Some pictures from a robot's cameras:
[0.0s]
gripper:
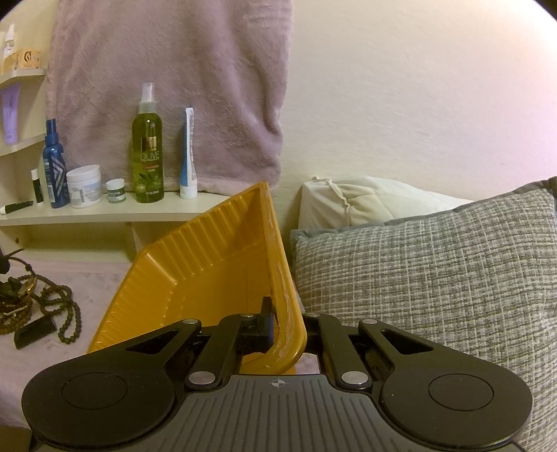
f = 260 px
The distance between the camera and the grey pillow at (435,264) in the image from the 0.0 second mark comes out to 23.2 centimetres.
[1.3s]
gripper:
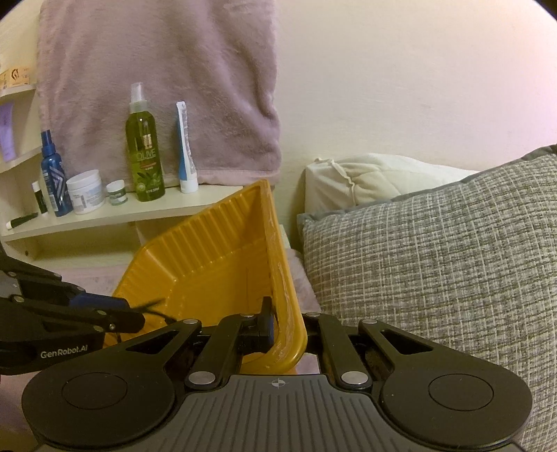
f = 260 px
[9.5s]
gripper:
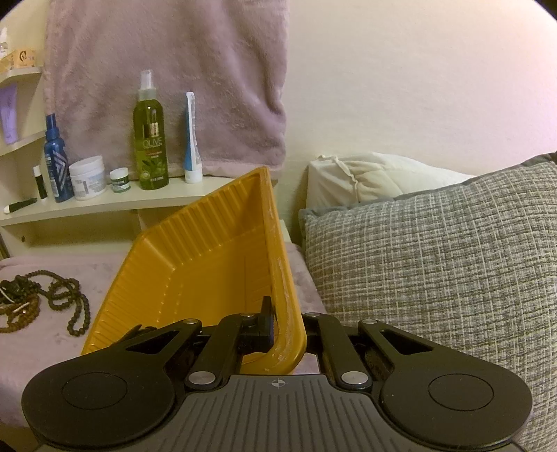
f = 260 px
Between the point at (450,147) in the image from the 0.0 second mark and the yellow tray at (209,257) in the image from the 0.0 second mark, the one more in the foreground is the yellow tray at (209,257) in the image from the 0.0 second mark.
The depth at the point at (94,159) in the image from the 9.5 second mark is 30.9 centimetres.
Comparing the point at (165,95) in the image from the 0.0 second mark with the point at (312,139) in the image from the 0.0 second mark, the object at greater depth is the point at (312,139) in the image from the 0.0 second mark.
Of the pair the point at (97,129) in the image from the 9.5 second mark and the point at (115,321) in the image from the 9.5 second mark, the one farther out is the point at (97,129) in the image from the 9.5 second mark.
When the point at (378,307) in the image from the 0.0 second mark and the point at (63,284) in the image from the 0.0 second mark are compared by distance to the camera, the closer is the point at (378,307) in the image from the 0.0 second mark.
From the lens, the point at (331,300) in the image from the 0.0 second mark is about 29.0 centimetres away.
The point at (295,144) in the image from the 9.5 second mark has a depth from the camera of 42.7 centimetres.
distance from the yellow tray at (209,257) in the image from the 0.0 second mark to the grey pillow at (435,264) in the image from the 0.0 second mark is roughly 25.7 centimetres
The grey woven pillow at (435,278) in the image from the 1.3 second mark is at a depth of 20.7 centimetres.
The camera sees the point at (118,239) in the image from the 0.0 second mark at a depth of 41.4 centimetres.
